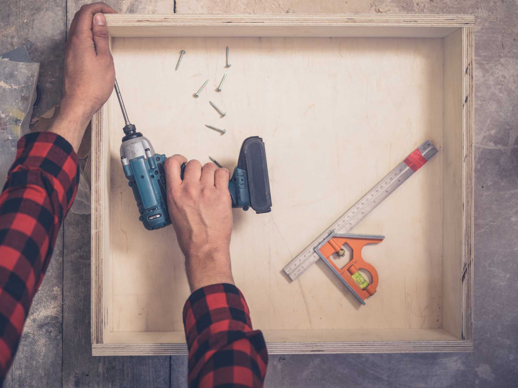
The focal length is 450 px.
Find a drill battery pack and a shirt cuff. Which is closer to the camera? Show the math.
Drill battery pack: at (251, 178), depth ≈ 63.2 cm
Shirt cuff: at (47, 162), depth ≈ 55.3 cm
Depths: 55.3 < 63.2
Answer: shirt cuff
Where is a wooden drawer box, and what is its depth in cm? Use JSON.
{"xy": [312, 166], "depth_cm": 69.0}
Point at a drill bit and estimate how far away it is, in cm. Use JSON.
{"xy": [121, 103], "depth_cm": 65.4}
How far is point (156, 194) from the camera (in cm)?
62.5
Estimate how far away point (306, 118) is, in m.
0.688
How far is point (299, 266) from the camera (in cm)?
68.1
